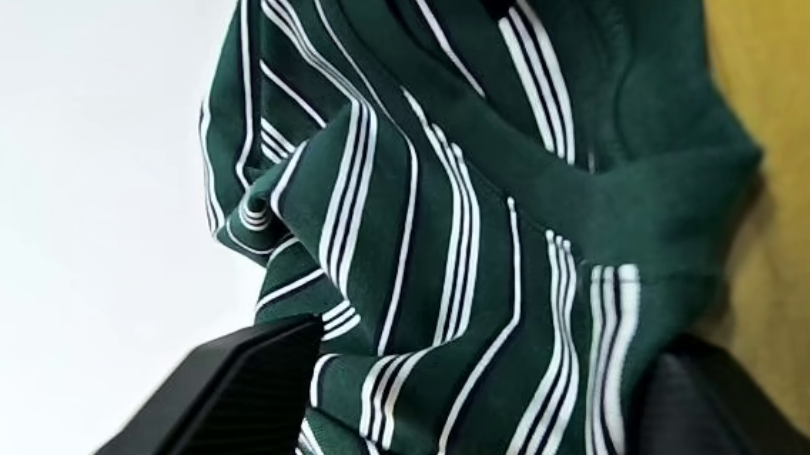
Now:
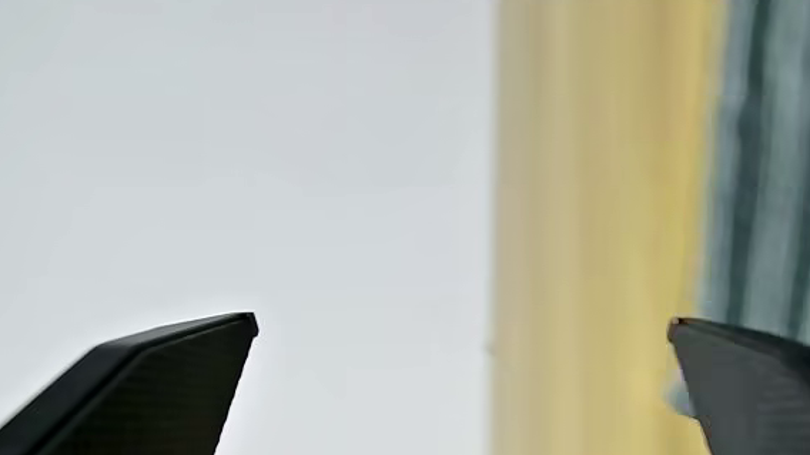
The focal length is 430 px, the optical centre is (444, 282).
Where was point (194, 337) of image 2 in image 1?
on the gripper
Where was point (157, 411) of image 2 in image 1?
on the gripper
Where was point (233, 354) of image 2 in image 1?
on the gripper
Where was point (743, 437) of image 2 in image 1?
on the gripper
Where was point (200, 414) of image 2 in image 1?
on the gripper
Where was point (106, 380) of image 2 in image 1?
on the gripper
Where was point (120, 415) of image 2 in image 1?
on the gripper
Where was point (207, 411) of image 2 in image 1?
on the gripper
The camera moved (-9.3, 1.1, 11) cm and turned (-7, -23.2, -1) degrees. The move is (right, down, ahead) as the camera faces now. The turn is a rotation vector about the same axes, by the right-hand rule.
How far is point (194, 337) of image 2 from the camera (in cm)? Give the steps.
Same point in image 1: it moves with the camera, so can't triangulate
Depth ~ 7.8 cm
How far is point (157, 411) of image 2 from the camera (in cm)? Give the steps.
Same point in image 1: it moves with the camera, so can't triangulate
Depth ~ 6.8 cm
